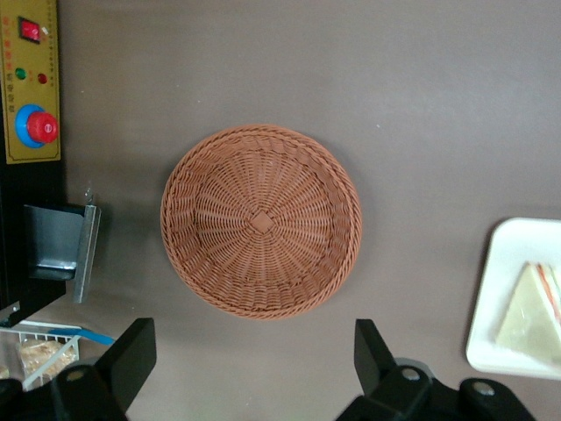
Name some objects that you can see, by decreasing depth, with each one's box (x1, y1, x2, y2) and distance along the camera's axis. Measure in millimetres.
1. blue plastic utensil: [48, 328, 115, 346], 621 mm
2. packaged bread: [18, 339, 77, 378], 617 mm
3. white wire basket: [0, 321, 82, 391], 613 mm
4. sandwich wedge: [495, 262, 561, 364], 547 mm
5. round wicker basket: [160, 125, 362, 319], 526 mm
6. white rectangular plate: [466, 218, 561, 380], 514 mm
7. black machine with yellow panel: [0, 0, 99, 326], 495 mm

